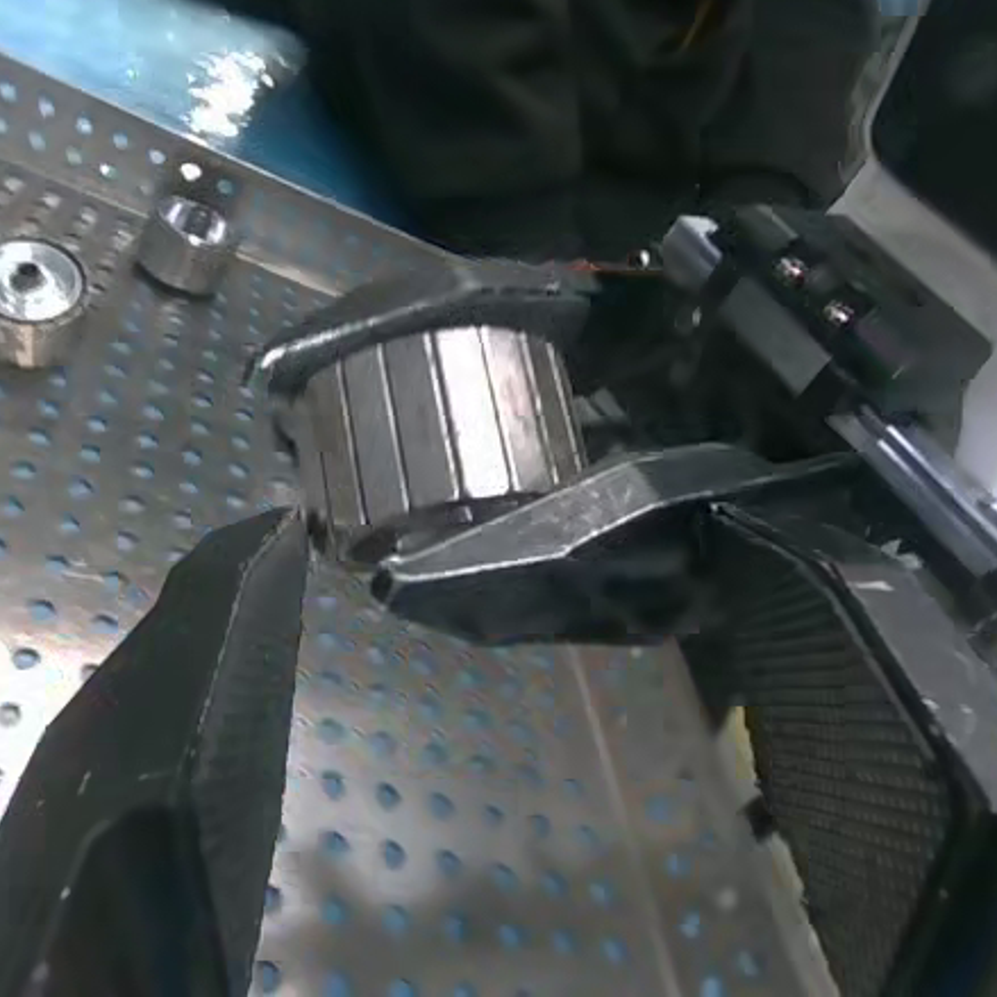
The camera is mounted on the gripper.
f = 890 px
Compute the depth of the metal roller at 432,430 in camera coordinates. ~0.115 meters
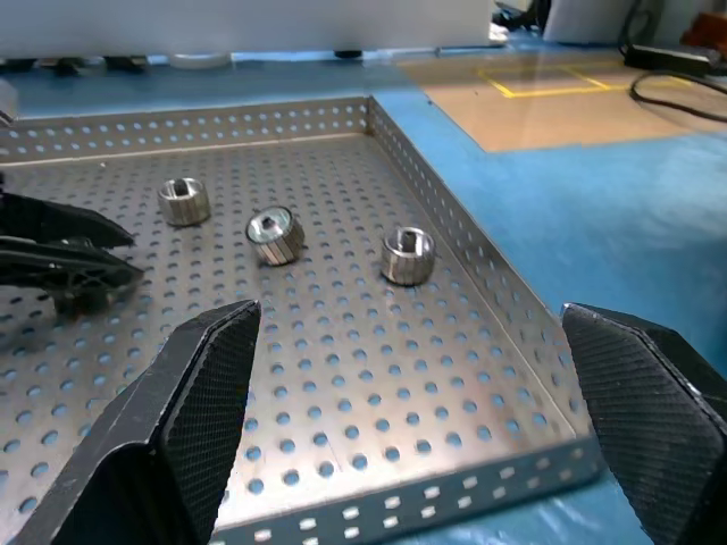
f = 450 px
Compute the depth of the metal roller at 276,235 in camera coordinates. ~0.281 meters
